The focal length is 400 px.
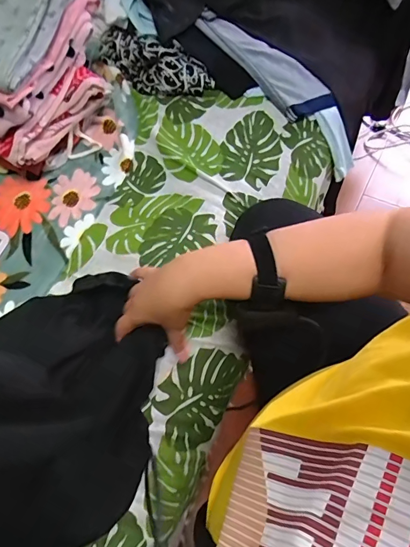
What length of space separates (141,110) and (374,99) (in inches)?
23.17

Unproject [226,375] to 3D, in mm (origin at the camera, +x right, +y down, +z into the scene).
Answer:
(32, 151, 594)

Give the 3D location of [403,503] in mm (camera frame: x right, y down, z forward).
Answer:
(99, 115, 200)

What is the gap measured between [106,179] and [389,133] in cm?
94.7

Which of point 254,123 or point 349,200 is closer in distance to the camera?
point 254,123

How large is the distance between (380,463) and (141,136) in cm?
68.0

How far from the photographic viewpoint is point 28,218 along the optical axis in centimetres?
69.6

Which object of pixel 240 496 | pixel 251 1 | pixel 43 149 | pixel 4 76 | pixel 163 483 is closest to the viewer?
pixel 240 496

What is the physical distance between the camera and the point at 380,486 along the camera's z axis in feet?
0.69

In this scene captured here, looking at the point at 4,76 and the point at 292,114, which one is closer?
the point at 4,76

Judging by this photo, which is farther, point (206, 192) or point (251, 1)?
point (251, 1)

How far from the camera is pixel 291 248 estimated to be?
43.3 centimetres

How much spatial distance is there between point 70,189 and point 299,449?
59.5 centimetres

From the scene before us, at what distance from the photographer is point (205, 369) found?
1.889 ft

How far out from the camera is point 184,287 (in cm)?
44.2

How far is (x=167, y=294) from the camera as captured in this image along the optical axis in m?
0.45

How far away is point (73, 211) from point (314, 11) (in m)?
0.59

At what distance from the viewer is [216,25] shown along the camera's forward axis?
0.76m

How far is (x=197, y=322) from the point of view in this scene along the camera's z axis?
0.60 metres

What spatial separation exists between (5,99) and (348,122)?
2.039 ft

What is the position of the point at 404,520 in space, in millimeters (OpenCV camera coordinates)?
(97, 120, 195)

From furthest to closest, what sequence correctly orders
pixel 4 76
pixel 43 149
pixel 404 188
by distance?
pixel 404 188 > pixel 43 149 > pixel 4 76

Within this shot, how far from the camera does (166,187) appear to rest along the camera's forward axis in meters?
0.70
